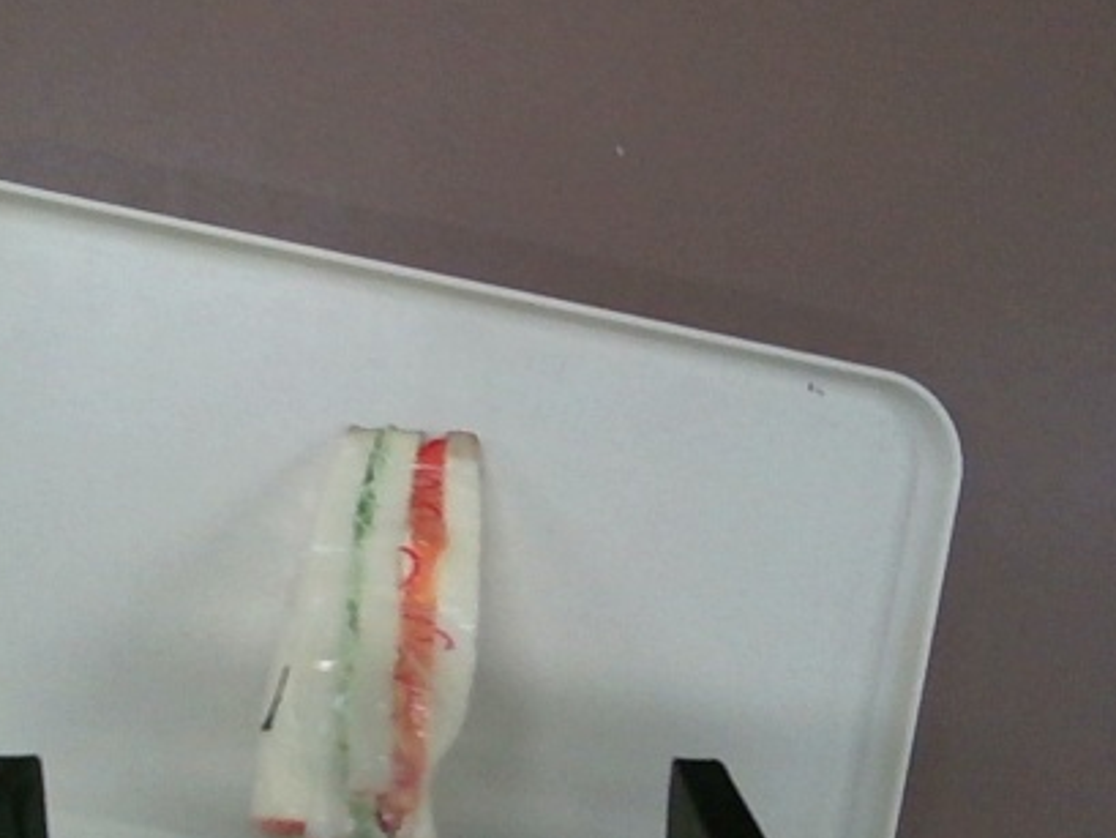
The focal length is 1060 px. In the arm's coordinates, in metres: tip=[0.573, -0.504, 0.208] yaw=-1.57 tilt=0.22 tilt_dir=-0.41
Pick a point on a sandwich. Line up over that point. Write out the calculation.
Sandwich: pixel (369, 651)
Going straight down, the gripper lands at: (355, 627)
Error right in the image ≈ 0.005 m
Error up in the image ≈ -0.007 m
Image right, in the arm's axes = (cos(yaw), sin(yaw)) = (cos(-1.57), sin(-1.57)) = (0.001, -1.000)
Image up, in the arm's axes = (-sin(yaw), cos(yaw)) = (1.000, 0.001)
Move = error right · image right + error up · image up = 0.005 · (0.001, -1.000) + (-0.007) · (1.000, 0.001) = (-0.007, -0.005) m
New position = tip + move = (0.573, -0.504) + (-0.007, -0.005) = (0.566, -0.509) m
Distance to move = √((-0.007)² + (-0.005)²) = 0.009 m
Lined up before moving (within 0.02 m)? 0.009 < 0.02, so yes
